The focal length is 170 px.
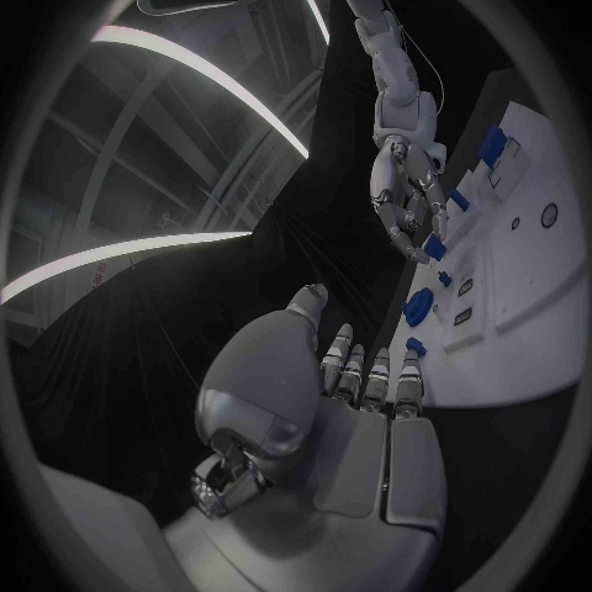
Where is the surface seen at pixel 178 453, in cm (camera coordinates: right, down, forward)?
(-37.6, 39.1, 35.7)

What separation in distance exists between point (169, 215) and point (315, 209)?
226.8cm

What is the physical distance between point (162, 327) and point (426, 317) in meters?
0.833

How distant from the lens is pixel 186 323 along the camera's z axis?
64.5 cm

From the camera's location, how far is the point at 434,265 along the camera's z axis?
0.773 feet

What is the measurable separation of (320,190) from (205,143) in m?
1.876

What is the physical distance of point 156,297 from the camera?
0.621 meters

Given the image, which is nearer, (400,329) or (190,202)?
(400,329)

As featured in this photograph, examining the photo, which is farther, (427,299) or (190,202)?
(190,202)

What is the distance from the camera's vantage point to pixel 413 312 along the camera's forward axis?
217 mm

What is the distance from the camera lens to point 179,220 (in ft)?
7.202

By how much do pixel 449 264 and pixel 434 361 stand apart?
130 mm

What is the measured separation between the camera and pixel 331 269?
1.284 metres

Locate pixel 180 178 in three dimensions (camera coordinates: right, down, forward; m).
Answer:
(-1.767, -1.423, 1.919)

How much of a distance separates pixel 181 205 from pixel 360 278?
8.857ft

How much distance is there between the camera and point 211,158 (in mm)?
2058

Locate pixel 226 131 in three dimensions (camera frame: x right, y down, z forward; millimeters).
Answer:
(-1140, -2085, 2020)

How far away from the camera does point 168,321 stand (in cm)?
59.3

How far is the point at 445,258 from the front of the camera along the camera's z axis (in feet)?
0.667

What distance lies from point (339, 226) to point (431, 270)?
1.214 m
